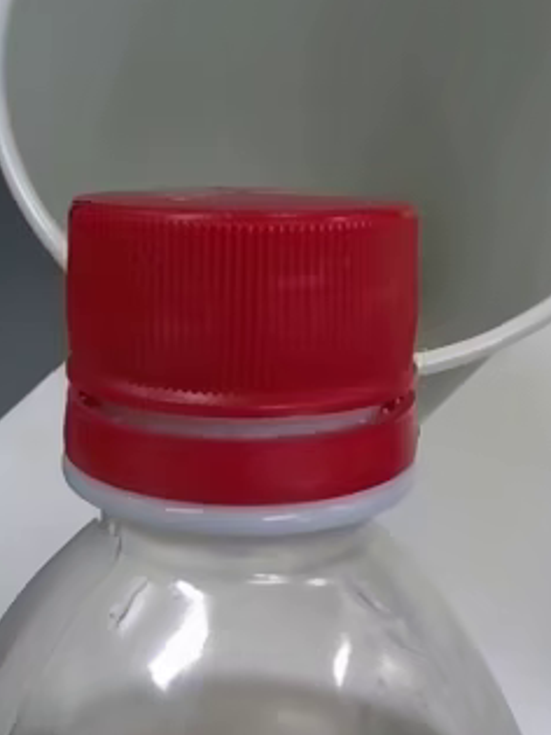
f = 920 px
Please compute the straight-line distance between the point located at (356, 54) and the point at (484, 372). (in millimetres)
Best guess: 178 mm.

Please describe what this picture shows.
The picture shows a close view of the top of a clear plastic bottle with a ridged red cap, in front of a large, smooth greyish object with a pale, curved rim.

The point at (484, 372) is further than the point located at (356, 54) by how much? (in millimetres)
88 mm farther.

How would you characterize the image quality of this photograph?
Slightly soft and low in resolution

